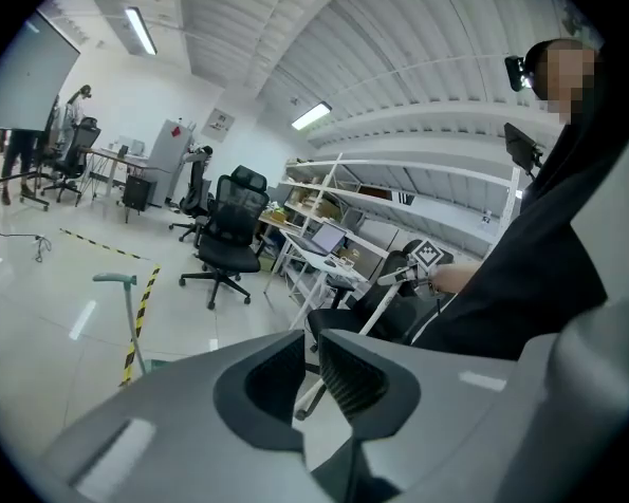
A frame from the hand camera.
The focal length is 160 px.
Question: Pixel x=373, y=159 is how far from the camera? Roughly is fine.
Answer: The depth is 2.6 meters.

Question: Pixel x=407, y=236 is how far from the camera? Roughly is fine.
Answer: The depth is 2.8 meters.

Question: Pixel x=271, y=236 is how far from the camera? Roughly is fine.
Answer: The depth is 3.2 meters.

